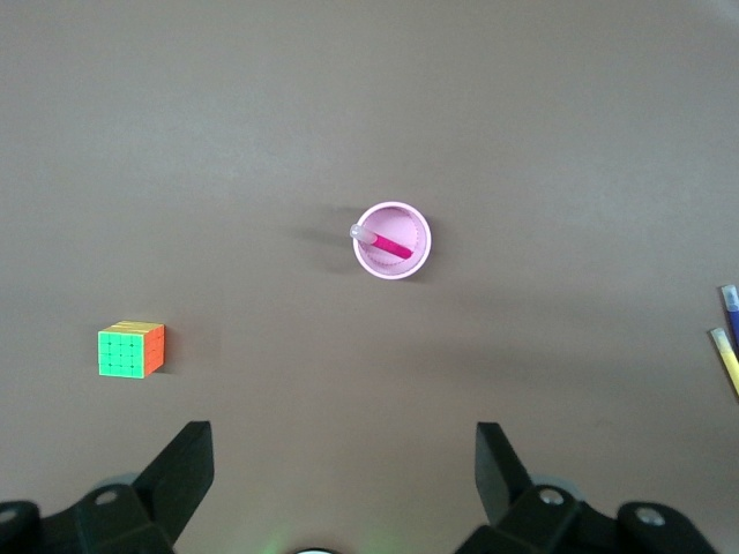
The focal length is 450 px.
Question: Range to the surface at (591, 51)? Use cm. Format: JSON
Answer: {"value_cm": 58.0}

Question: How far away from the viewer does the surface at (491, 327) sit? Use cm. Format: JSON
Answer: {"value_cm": 63.3}

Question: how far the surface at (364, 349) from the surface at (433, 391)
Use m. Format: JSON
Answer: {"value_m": 0.119}

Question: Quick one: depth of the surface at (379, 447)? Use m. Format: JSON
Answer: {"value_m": 0.659}

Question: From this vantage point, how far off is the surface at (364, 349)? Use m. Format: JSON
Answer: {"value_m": 0.637}

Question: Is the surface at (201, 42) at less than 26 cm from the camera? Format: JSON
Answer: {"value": false}

